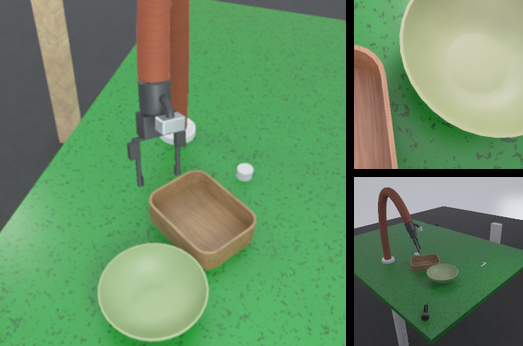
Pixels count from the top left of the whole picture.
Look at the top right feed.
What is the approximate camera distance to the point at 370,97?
10.52 inches

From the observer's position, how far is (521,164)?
27.7cm

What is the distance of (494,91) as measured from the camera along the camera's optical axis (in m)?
0.293

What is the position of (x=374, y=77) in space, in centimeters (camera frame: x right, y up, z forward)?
(-7.0, 0.7, 27.5)

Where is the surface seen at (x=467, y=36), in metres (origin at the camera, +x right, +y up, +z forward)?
(0.034, 0.057, 0.309)

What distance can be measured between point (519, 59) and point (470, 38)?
0.064m

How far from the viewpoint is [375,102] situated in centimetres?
26.7

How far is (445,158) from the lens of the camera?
0.265m

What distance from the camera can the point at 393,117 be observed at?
268mm

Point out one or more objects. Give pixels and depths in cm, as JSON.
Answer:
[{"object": "bowl", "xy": [489, 50], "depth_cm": 30.9}]

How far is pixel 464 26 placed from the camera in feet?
1.022

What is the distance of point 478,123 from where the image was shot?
0.840 ft
